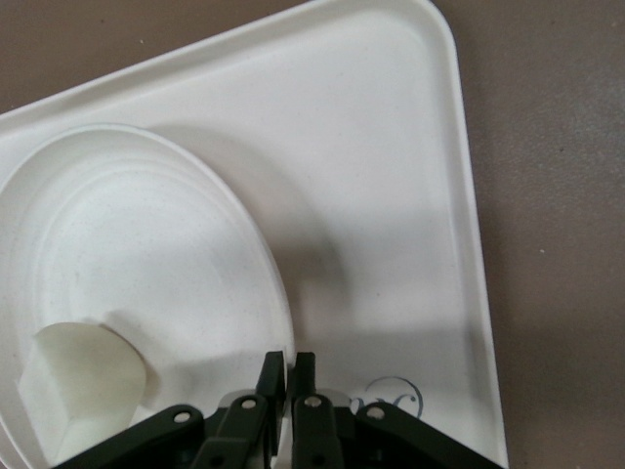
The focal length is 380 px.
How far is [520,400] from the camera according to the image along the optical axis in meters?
0.149

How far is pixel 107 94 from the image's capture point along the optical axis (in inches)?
7.90

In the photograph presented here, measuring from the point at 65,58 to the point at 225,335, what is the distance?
183mm

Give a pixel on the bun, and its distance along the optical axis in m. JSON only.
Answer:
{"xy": [84, 386], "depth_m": 0.178}

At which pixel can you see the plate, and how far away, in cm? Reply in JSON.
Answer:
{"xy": [127, 244], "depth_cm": 19.9}

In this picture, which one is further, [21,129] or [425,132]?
[21,129]

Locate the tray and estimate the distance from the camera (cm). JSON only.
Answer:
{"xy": [391, 196], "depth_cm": 15.8}

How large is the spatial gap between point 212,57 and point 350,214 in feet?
0.328

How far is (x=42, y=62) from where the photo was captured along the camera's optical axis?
221 millimetres

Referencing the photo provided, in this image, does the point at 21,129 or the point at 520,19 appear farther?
the point at 21,129

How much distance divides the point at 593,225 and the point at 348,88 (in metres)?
0.108

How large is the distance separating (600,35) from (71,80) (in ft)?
0.833

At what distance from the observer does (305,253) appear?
0.569 feet

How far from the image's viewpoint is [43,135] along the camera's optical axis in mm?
222

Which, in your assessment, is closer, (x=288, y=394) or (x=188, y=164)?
(x=288, y=394)

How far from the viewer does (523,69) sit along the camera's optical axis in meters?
0.140

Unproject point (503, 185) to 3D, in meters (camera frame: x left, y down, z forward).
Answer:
(-0.073, -0.020, 0.145)

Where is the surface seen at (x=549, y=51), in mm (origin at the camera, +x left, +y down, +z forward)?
(-85, -67, 136)

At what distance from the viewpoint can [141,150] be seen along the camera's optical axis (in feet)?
0.579

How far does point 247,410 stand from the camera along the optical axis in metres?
0.114
